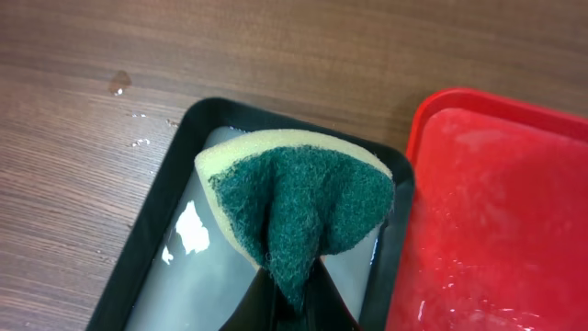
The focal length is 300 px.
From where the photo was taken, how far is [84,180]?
0.27 meters

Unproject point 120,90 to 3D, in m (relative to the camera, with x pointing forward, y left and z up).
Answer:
(0.293, 0.172, 0.075)

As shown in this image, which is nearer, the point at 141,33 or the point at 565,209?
the point at 565,209

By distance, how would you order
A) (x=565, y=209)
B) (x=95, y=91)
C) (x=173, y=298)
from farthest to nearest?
(x=95, y=91)
(x=565, y=209)
(x=173, y=298)

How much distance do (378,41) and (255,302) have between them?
311 millimetres

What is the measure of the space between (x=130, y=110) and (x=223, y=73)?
0.319 feet

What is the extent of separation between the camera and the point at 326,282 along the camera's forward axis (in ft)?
0.24

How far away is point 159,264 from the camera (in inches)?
9.52

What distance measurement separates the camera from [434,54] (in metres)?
0.31

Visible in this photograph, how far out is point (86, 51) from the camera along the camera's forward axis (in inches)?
12.07

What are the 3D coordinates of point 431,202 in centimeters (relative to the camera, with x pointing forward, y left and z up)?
(25.8, -11.9, -3.2)

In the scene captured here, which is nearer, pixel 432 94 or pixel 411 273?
pixel 411 273

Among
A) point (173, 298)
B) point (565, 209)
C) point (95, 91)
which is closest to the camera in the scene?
point (173, 298)

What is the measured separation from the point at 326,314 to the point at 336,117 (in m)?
0.24

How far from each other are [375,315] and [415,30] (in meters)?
0.28

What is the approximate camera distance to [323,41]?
1.026 ft

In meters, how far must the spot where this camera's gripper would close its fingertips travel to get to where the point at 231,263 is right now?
0.16

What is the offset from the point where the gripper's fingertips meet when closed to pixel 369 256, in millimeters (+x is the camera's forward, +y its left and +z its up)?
(149, -62, -41)

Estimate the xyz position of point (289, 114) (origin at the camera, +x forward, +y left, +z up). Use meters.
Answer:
(0.286, 0.005, 0.049)

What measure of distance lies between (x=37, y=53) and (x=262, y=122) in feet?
0.84

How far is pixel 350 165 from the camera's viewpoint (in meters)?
0.09

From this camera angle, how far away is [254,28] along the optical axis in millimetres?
318

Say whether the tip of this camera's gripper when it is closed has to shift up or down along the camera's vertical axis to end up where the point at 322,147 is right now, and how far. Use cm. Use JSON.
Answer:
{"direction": "up", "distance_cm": 3.9}

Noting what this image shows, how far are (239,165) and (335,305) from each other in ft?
0.13

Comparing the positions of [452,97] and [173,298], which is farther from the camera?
[452,97]

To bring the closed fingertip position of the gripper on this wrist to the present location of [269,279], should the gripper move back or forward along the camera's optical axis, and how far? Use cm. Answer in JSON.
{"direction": "back", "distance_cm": 1.9}

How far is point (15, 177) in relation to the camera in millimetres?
265
